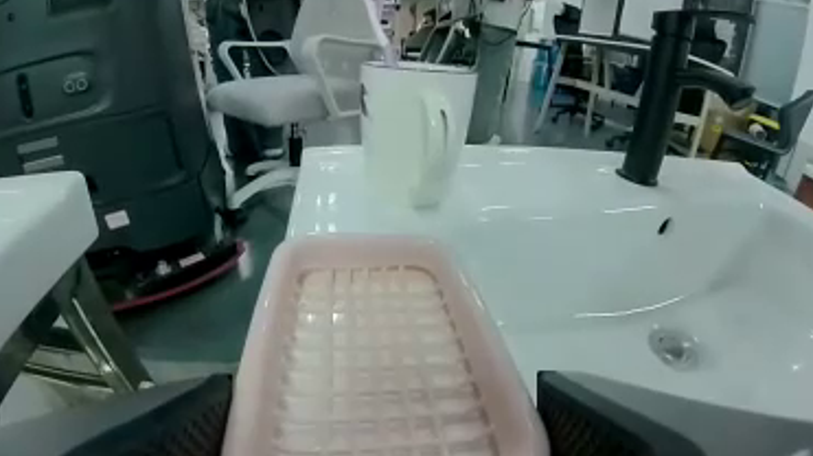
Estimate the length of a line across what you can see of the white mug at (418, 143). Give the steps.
True size ≈ 9.2 cm
Edges: (418, 62), (418, 207)
Apparent size = 207 − 62 = 145 px
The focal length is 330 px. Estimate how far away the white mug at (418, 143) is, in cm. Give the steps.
Depth = focal length × true size / apparent size = 330 × 9.2 / 145 = 20.9 cm
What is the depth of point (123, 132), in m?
0.558
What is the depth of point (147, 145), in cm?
59.9
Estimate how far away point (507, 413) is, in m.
0.090
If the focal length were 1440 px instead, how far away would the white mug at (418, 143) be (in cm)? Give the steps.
Depth = focal length × true size / apparent size = 1440 × 9.2 / 145 = 91.4 cm
